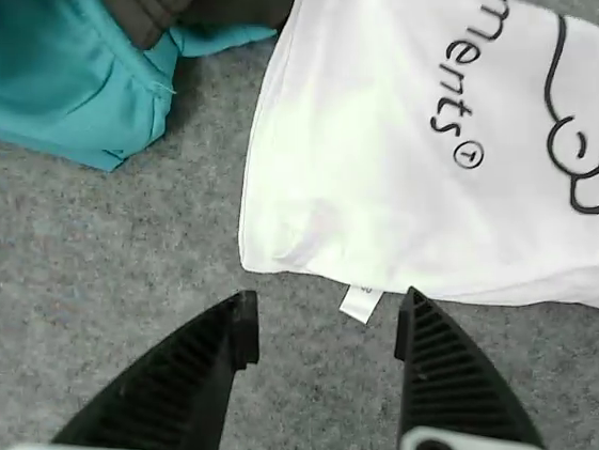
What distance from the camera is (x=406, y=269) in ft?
0.717

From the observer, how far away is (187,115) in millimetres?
207

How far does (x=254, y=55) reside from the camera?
203mm

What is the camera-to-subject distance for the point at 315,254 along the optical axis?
0.713ft

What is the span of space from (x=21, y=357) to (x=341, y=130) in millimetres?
188

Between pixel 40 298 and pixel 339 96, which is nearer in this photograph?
pixel 339 96

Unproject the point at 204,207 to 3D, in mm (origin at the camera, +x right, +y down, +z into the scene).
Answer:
(-43, -8, 219)

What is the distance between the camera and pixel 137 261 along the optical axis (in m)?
0.224

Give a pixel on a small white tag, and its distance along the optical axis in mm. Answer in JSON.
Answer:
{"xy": [356, 304], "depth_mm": 236}

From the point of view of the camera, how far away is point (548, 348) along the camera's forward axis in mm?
249

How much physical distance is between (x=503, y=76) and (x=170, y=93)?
134mm

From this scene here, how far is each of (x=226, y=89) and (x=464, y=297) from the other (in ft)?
0.451

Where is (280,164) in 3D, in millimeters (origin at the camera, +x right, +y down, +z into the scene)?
(-8, -27, 214)

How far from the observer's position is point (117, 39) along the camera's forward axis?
0.580ft

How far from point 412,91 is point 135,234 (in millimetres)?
136

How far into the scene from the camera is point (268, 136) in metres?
0.210

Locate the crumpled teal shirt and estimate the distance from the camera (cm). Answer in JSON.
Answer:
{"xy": [45, 71], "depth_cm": 17.1}

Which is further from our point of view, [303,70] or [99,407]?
[303,70]

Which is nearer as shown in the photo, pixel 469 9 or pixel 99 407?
pixel 99 407
